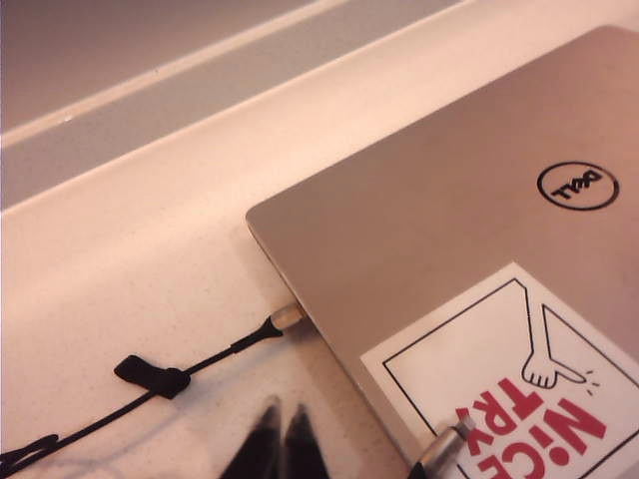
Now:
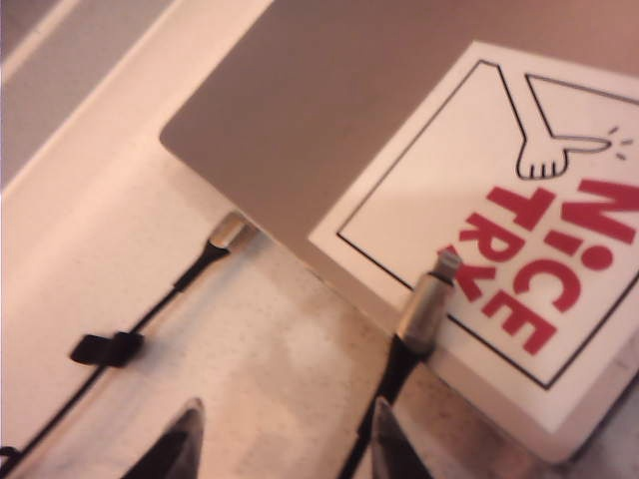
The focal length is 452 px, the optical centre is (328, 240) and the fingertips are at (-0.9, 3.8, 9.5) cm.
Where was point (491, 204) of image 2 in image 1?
[500, 389]
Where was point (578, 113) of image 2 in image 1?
[570, 349]
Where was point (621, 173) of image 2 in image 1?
[587, 404]
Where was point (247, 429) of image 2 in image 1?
out of view
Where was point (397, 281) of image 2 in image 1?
[422, 419]
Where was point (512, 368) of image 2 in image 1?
out of view
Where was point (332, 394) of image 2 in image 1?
out of view
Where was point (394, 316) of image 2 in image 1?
[415, 446]
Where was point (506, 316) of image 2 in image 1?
[493, 475]
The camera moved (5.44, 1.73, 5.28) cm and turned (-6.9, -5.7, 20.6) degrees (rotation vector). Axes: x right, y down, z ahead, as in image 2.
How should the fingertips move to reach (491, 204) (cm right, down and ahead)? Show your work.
In image 1: (500, 389)
Lens distortion: small
Corrected for the turn = (500, 389) rotated by (6.9, 5.7, -20.6) degrees = (582, 259)
Parallax in x = 582 - 491 = 91 px
Pixels from centre = 582 - 328 = 254 px
Depth = (focal length * move right - pixels from centre * move ahead) / parallax = (452 * 5.44 - 254 * 5.28) / 91 = (2458.88 - 1341.12) / 91 = 1117.76 / 91 = 12.3 cm
Right of the camera = (x - centre x) * depth / focal length = (491 - 328) * 12.3 / 452 = 4.4 cm
Down from the camera = (y - centre y) * depth / focal length = (204 - 240) * 12.3 / 452 = -1.0 cm
From the fingertips = (right, down, depth) - fingertips = (4.4, -1.0, 12.3) - (-0.9, 3.8, 9.5) = (5.3, -4.8, 2.8) cm
Would the fingertips close on that exact spot? no
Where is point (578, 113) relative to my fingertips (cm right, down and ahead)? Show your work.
In image 1: (570, 349)
Lens distortion: small
Corrected for the turn = (570, 349) rotated by (6.9, 5.7, -20.6) degrees = (643, 195)
Parallax in y = 195 - 113 = 82 px
Pixels from centre = 195 - 240 = -45 px
Depth = (focal length * move down - pixels from centre * move ahead) / parallax = (452 * 1.73 - (-45) * 5.28) / 82 = (781.96 - (-237.6)) / 82 = 1019.56 / 82 = 12.4 cm
Right of the camera = (x - centre x) * depth / focal length = (578 - 328) * 12.4 / 452 = 6.9 cm
Down from the camera = (y - centre y) * depth / focal length = (113 - 240) * 12.4 / 452 = -3.5 cm
From the fingertips = (right, down, depth) - fingertips = (6.9, -3.5, 12.4) - (-0.9, 3.8, 9.5) = (7.8, -7.3, 2.9) cm
Would the fingertips close on that exact spot? no
